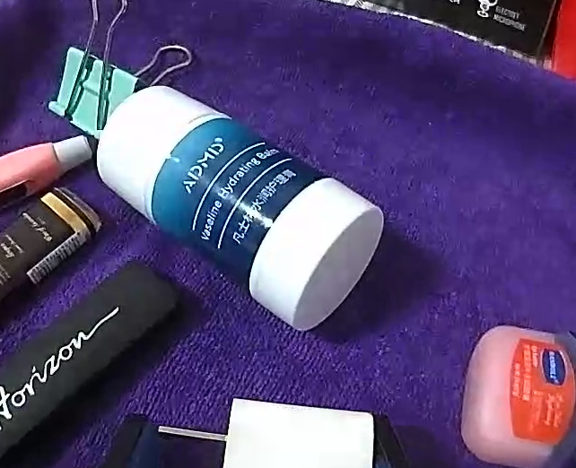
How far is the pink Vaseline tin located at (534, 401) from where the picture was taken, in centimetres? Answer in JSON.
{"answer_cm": 10.9}
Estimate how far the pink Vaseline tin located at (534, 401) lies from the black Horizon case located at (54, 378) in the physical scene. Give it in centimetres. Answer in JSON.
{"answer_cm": 11.1}
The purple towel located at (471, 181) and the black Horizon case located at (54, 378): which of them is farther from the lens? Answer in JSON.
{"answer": "purple towel"}
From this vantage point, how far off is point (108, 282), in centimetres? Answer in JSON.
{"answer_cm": 13.8}
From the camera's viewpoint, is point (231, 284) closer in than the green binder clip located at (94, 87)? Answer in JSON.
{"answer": true}
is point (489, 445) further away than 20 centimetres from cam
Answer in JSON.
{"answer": false}
